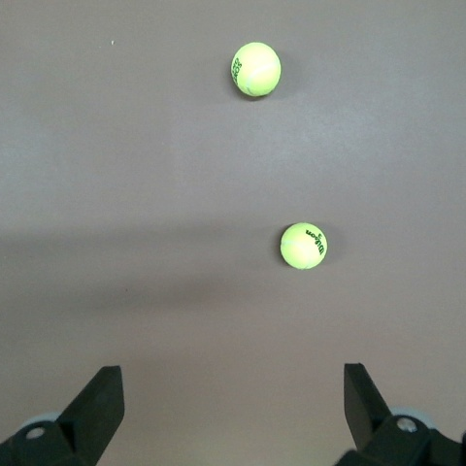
How would you describe where the yellow-green tennis ball @ 254,67 is, relative to the fingers, on all three gripper axes?
right: 0.4 inches, up: 9.4 inches, forward: 13.9 inches
